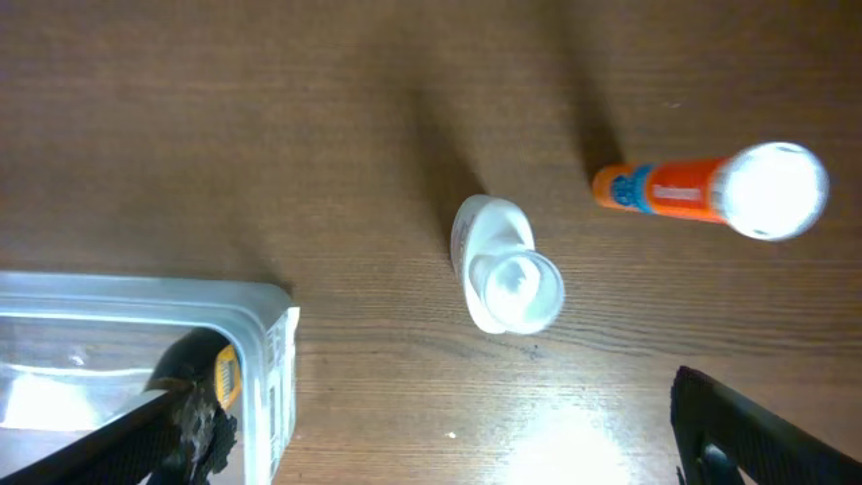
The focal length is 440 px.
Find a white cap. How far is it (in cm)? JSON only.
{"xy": [773, 187], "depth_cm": 15.5}
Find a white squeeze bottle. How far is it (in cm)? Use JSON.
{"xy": [509, 278], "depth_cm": 15.6}
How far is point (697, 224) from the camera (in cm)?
29.5
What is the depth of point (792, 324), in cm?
30.6
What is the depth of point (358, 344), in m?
0.303
